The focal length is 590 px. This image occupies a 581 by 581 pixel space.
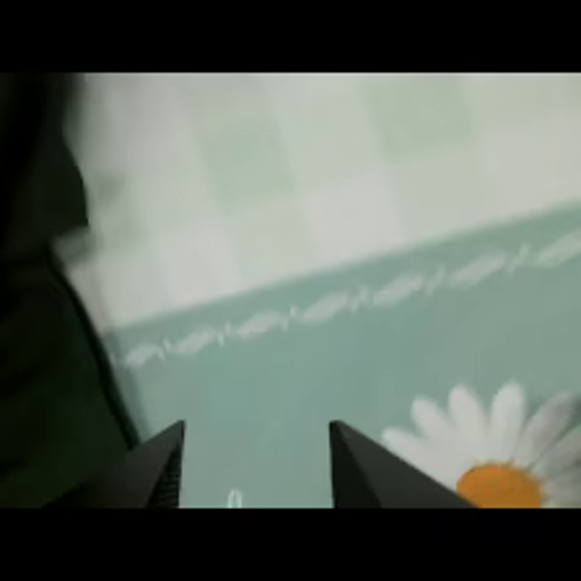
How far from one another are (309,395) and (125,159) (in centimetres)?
15.8

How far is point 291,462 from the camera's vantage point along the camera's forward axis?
0.334 metres

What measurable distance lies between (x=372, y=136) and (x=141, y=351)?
0.557 ft

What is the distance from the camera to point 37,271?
338 mm

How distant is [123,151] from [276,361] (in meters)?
0.137

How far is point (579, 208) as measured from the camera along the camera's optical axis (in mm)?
265

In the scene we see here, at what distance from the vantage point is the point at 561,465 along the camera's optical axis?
29.8cm

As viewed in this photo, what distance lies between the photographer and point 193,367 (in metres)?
0.334

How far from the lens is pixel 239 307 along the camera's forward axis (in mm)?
317

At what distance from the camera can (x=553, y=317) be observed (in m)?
0.279

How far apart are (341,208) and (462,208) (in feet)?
0.185

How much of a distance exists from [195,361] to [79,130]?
13.8 centimetres

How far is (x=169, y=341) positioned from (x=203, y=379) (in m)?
0.029

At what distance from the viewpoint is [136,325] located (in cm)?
33.6

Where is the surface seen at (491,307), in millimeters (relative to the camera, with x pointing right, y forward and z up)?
(115, 285, 7)

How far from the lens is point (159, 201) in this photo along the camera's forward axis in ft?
1.030

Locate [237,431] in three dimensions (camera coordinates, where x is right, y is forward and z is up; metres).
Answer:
(-0.009, 0.339, -0.062)

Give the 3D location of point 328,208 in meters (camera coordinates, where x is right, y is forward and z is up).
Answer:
(0.037, 0.293, 0.056)
